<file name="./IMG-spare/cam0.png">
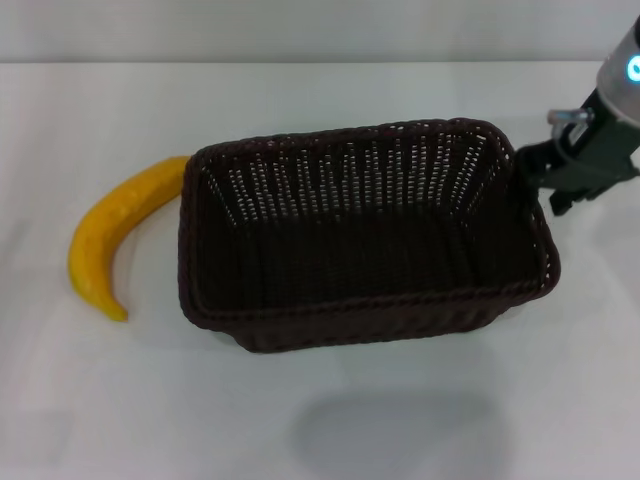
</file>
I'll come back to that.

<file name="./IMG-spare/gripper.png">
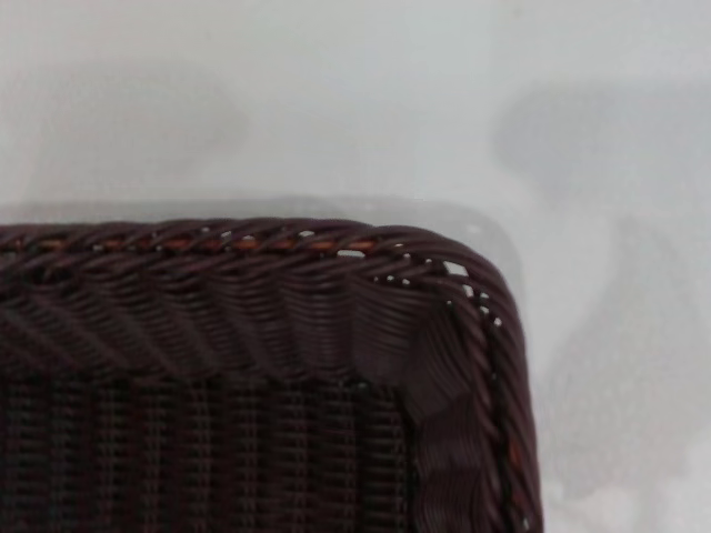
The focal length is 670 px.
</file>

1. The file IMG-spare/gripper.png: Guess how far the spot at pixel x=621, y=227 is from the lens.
That's 11 inches.
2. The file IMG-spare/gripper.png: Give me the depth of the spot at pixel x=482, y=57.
The camera is 12 inches from the spot at pixel x=482, y=57.
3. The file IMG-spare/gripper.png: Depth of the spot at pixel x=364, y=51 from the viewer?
Close to 13 inches.
